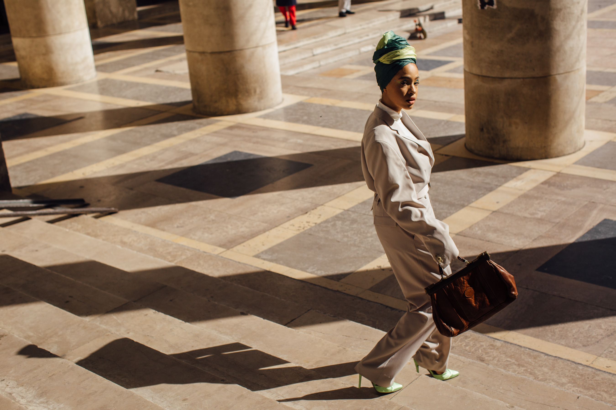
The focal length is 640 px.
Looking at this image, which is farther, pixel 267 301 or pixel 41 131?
pixel 41 131

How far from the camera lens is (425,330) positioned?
3785mm

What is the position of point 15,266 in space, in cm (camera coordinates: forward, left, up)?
(565, 257, -54)

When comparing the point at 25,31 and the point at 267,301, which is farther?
the point at 25,31

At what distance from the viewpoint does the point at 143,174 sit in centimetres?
946

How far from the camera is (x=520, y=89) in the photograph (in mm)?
8570

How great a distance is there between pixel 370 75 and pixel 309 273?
28.5ft

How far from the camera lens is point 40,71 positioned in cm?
1520

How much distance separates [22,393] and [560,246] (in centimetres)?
510

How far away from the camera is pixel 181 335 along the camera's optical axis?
4.59 m

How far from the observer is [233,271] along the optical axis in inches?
252

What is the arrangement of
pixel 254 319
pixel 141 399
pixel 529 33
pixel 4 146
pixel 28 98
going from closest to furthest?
pixel 141 399, pixel 254 319, pixel 529 33, pixel 4 146, pixel 28 98

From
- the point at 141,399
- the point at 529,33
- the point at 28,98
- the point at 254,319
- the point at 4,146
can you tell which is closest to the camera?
the point at 141,399

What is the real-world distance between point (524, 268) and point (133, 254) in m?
3.80

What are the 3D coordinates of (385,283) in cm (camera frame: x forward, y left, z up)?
(611, -73, -74)

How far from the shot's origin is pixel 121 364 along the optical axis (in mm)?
3947

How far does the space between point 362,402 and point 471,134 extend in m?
6.34

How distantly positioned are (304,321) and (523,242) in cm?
269

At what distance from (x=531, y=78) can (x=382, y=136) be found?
569 centimetres

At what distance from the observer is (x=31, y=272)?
555 centimetres

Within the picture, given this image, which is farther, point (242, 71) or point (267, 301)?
point (242, 71)

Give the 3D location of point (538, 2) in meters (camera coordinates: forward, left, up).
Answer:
(8.11, -2.90, 2.56)

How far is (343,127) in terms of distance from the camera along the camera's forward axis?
10.8m
